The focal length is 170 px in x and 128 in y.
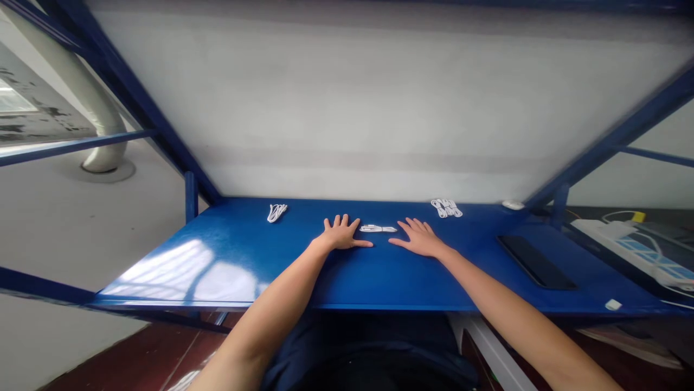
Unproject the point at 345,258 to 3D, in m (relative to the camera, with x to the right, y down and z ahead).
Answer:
(-0.016, 0.195, 0.404)

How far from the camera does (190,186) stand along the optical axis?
552 mm

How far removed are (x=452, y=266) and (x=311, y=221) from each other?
0.389 m

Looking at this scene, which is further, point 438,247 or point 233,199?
point 233,199

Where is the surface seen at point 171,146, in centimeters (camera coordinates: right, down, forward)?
(-50.4, -18.1, 48.7)

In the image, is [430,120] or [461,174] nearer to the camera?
[430,120]

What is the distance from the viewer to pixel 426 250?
0.420m

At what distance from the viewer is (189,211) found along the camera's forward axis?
1.845ft

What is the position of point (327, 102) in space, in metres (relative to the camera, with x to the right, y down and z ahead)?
(-0.058, -0.284, 0.403)

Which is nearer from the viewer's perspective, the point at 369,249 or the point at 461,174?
the point at 369,249

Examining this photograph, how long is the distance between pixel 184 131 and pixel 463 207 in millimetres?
927

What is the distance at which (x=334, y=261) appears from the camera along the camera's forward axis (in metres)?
0.395

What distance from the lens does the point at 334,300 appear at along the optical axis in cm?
31.0

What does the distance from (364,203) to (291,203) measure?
251 millimetres

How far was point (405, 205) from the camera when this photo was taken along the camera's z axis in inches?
24.30

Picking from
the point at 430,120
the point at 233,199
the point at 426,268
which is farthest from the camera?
the point at 233,199

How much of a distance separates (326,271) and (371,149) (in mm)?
404

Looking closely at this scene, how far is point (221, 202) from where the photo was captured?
0.609 meters

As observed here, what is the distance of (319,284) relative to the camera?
1.118 ft

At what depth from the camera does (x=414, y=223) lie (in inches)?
20.33

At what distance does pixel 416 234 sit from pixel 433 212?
0.553 feet

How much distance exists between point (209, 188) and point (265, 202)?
0.619ft

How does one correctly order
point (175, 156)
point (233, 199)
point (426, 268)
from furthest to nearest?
point (233, 199) > point (175, 156) > point (426, 268)
